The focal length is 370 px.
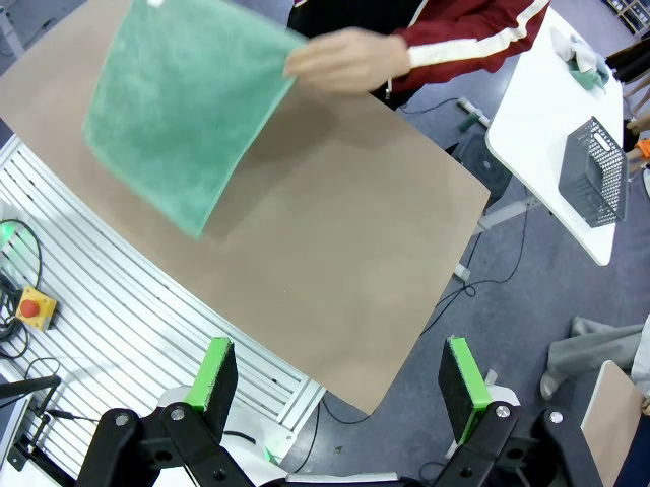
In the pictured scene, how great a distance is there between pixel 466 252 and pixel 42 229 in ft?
5.966

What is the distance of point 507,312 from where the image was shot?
182.2 centimetres

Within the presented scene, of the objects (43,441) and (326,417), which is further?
(326,417)

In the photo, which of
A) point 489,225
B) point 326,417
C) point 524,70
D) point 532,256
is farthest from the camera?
point 532,256

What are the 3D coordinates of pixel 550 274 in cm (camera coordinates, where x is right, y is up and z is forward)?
(136.9, -13.7, 196.1)

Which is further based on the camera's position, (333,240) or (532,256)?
(532,256)

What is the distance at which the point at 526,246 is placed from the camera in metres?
1.957

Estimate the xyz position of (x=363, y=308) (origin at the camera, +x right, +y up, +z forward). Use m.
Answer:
(0.070, -0.109, 0.700)

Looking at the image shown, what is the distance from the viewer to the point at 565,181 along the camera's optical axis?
36.05 inches

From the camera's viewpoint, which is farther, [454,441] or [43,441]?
[454,441]

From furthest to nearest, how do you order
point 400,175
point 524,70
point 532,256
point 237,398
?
point 532,256
point 524,70
point 400,175
point 237,398

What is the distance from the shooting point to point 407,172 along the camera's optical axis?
0.794 meters

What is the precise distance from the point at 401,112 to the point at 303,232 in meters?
1.485

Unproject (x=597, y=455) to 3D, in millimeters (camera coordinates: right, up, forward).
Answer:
(964, -723, 903)

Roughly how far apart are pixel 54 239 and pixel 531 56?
1.594 metres

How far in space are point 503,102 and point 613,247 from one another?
212.4 centimetres

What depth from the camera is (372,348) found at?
0.686m

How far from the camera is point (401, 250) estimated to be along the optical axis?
29.44 inches

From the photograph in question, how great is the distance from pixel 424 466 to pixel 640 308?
7.335 feet

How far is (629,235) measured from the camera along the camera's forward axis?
230.6 cm

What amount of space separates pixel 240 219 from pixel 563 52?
4.787 ft

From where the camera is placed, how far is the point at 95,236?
0.725 m

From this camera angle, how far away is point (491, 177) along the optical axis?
56.94 inches
